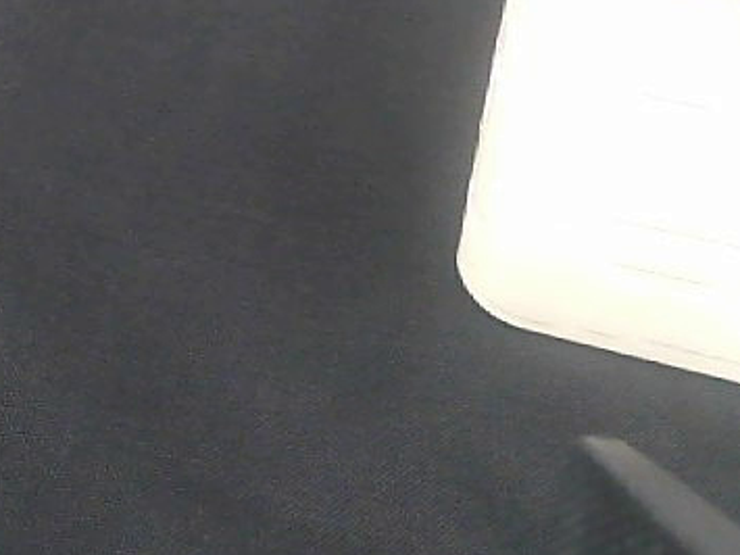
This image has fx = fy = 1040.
Whether the white bin at pixel x=709, y=178 is to the gripper's right. Yes.
